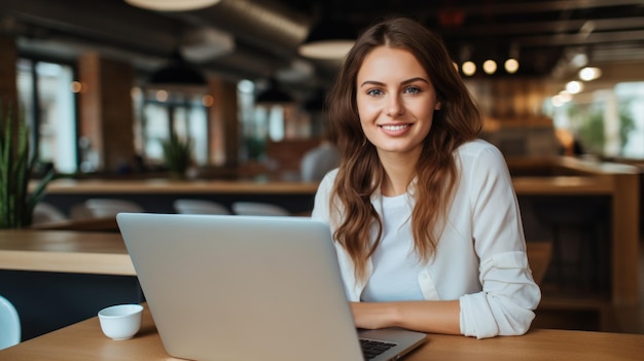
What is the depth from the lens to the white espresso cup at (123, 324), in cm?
139.6
